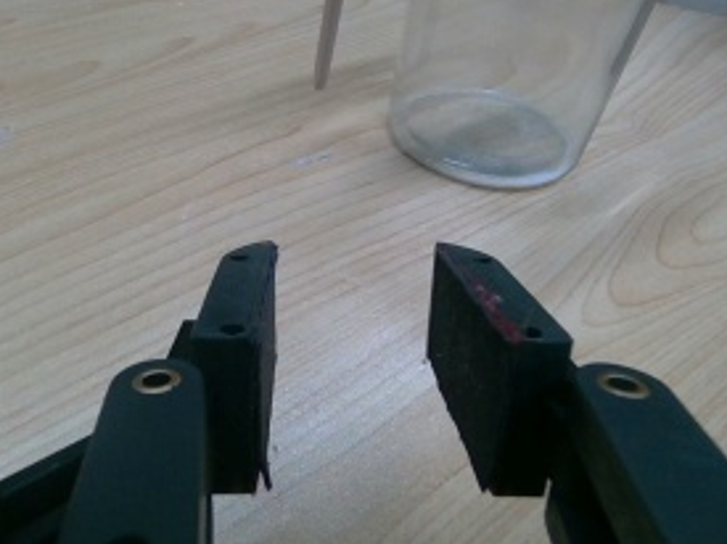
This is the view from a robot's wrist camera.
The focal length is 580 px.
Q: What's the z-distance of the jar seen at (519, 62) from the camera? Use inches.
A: 7.3 inches
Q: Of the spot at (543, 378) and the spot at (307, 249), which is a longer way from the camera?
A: The spot at (307, 249)
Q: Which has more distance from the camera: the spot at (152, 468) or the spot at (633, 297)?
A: The spot at (633, 297)
